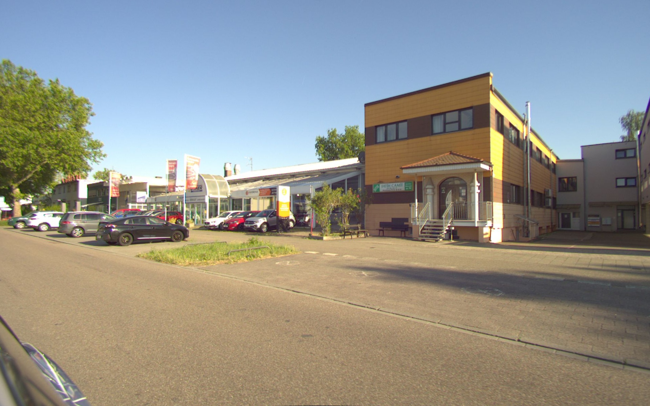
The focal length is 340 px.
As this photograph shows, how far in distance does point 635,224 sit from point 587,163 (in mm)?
7584

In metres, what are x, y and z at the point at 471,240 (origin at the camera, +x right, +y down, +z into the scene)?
(7.56, 1.89, 16.87)

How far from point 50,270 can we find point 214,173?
25.9 meters

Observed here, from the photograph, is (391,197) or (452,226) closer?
(452,226)

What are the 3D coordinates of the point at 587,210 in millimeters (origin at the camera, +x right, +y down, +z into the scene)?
(29929, 935, 37709)

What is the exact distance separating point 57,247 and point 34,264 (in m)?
5.55

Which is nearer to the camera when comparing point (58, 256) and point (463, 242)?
point (58, 256)

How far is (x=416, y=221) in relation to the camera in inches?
778

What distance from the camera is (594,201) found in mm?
36777

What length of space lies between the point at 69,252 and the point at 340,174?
20.0 m

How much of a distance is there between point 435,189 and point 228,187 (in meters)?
20.2

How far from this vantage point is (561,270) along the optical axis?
8181mm

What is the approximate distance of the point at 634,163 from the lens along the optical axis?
1388 inches

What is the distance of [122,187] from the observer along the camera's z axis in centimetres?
5182

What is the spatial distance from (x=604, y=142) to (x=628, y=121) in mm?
33671

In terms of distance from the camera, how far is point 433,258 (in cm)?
1023

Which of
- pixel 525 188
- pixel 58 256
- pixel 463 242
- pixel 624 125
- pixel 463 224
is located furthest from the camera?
pixel 624 125

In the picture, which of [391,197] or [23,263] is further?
[391,197]

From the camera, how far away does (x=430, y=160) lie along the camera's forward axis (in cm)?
1859

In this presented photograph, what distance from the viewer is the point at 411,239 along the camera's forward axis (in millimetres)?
17224

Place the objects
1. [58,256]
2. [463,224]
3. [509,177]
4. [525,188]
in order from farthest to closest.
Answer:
1. [525,188]
2. [509,177]
3. [463,224]
4. [58,256]

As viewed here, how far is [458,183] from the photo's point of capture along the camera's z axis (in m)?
19.6

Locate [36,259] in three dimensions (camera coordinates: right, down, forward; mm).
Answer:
(-8446, 1675, 10058)
